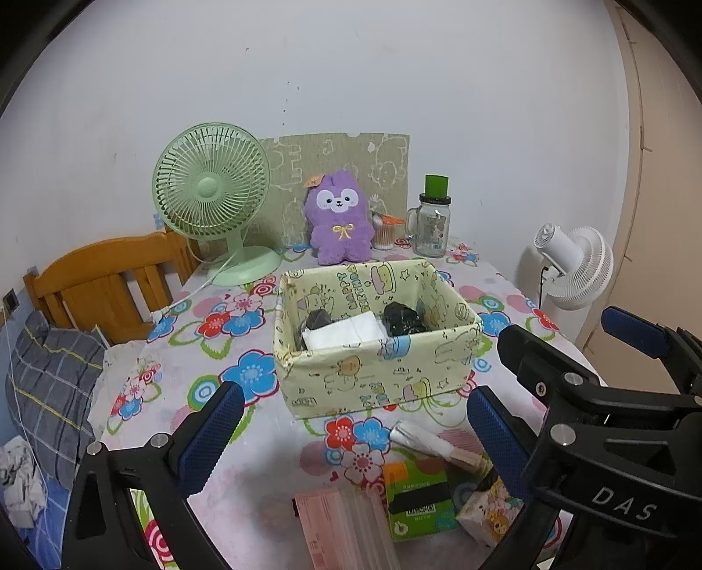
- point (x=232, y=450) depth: 23 centimetres
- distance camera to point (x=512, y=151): 60 centimetres
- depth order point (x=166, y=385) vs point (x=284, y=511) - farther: Point (x=166, y=385)
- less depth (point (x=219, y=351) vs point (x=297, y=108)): Point (x=219, y=351)
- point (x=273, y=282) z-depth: 52 centimetres
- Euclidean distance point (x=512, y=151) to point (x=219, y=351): 88 centimetres
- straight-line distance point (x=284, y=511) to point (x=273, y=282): 42 centimetres
